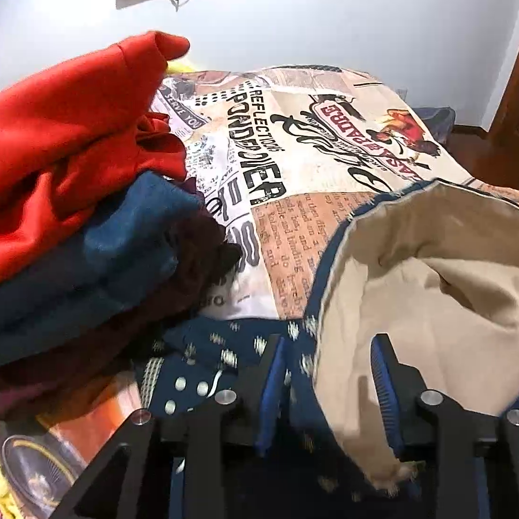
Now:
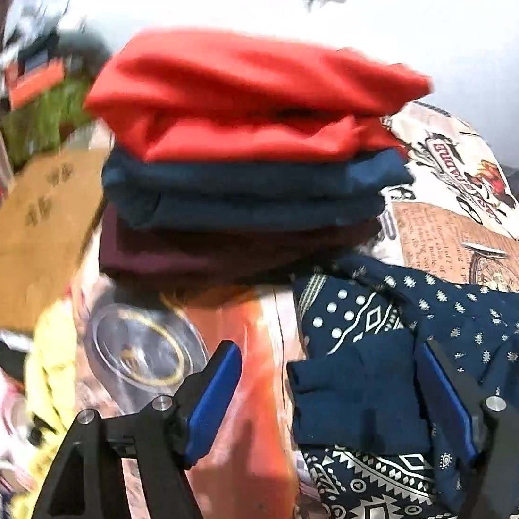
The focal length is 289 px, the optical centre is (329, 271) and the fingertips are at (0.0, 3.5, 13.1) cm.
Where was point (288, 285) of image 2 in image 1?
[134, 373]
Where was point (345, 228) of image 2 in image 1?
[144, 301]
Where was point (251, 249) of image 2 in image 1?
[77, 352]
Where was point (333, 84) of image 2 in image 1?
[4, 145]
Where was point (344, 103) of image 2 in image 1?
[27, 161]
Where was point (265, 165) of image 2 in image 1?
[4, 285]
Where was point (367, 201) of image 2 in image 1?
[145, 260]
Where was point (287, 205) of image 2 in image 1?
[53, 314]
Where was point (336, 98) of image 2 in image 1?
[15, 161]
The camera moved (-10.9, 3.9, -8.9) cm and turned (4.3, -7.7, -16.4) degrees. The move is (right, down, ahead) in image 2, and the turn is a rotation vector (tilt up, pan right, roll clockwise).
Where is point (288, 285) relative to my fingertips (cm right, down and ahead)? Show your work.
Same point in image 1: (134, 373)
Lens distortion: too large to triangulate
Depth by eye ≈ 30.0 cm
Right of the camera = (x - centre x) · depth / focal length = (288 - 329) · 30.0 / 289 = -4.3 cm
Down from the camera = (y - centre y) · depth / focal length = (285 - 271) · 30.0 / 289 = 1.5 cm
From the fingertips = (right, down, depth) - fingertips = (-4.3, 1.5, 30.0) - (0.0, 3.5, 13.1) = (-4.3, -2.0, 16.9) cm
If I closed now, would that point be between the fingertips? no
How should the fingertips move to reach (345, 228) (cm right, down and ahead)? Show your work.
Same point in image 1: (144, 301)
Lens distortion: too large to triangulate
Depth by eye ≈ 25.1 cm
Right of the camera = (x - centre x) · depth / focal length = (345 - 329) · 25.1 / 289 = 1.4 cm
Down from the camera = (y - centre y) · depth / focal length = (228 - 271) · 25.1 / 289 = -3.7 cm
From the fingertips = (right, down, depth) - fingertips = (1.4, -3.7, 25.1) - (0.0, 3.5, 13.1) = (1.4, -7.2, 12.0) cm
If I closed now, would that point be between the fingertips? no
